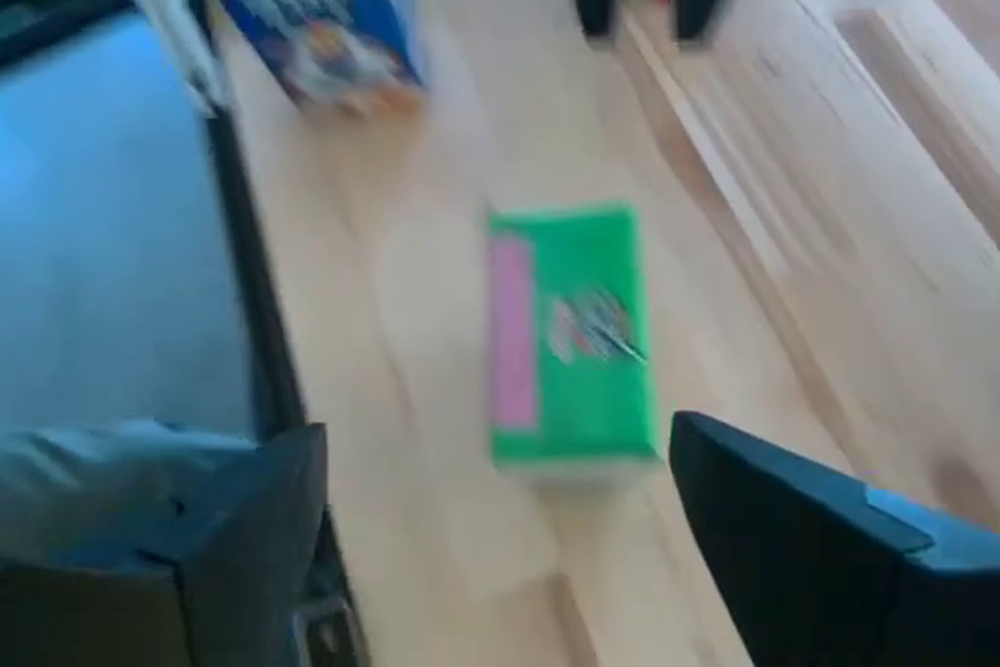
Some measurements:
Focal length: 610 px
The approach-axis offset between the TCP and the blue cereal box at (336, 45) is 0.229 metres.
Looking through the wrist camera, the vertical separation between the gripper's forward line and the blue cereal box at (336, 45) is 0.085 metres up.
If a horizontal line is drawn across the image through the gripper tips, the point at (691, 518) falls below it.
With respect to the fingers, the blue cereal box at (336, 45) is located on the left.
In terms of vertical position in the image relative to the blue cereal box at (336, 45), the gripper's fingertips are further down.
